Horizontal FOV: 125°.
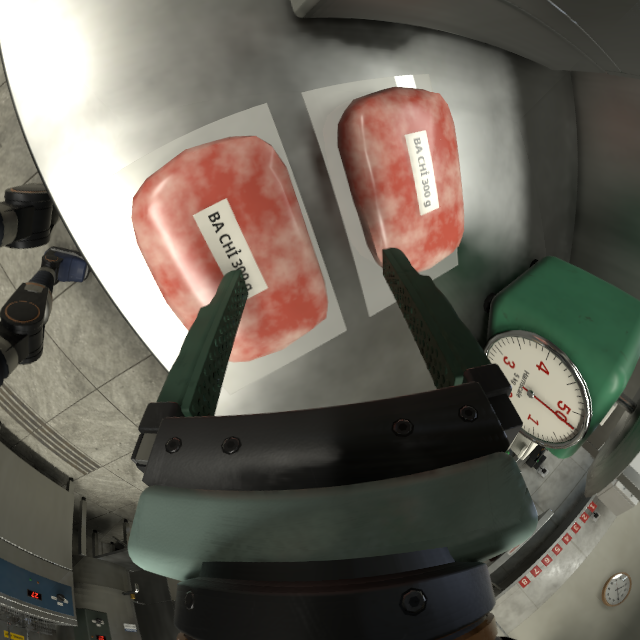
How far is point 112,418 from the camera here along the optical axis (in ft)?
3.549

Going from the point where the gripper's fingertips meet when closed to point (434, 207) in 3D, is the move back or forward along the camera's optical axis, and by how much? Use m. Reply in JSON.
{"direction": "forward", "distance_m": 0.030}

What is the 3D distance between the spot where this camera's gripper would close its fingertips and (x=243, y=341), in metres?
0.067

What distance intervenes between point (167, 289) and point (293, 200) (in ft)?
0.295

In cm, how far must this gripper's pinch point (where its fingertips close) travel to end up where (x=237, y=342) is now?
6.9

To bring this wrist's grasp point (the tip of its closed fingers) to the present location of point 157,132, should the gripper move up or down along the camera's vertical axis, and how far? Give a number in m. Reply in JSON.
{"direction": "up", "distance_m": 0.080}

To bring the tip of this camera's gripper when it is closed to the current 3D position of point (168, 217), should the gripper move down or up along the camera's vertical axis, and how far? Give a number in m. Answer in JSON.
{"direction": "up", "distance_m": 0.026}

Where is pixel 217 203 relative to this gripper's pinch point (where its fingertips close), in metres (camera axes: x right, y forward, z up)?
(-0.050, -0.026, 0.033)

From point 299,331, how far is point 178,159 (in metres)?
0.137

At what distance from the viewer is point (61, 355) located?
0.856 m

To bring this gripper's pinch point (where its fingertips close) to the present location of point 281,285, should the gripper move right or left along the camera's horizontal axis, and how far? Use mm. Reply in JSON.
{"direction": "left", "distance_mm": 20}

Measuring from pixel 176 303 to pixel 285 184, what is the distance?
0.094 metres

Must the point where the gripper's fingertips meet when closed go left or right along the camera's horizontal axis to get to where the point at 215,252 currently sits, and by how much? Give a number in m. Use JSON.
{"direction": "left", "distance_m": 0.054}

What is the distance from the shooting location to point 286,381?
256mm

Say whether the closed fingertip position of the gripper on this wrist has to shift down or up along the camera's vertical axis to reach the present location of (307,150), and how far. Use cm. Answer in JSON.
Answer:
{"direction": "up", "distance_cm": 8.3}

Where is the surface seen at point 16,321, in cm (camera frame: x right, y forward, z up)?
(-61.2, 36.1, -0.3)

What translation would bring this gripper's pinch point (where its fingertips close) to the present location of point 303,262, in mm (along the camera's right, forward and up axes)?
(-6, 15, 8)

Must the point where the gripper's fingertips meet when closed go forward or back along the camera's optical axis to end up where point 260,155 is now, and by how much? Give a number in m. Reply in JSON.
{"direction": "back", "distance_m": 0.028}

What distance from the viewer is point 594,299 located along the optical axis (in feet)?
0.783

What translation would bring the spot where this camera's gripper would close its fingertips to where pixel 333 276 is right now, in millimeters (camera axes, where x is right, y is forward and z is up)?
(14, 59, 6)
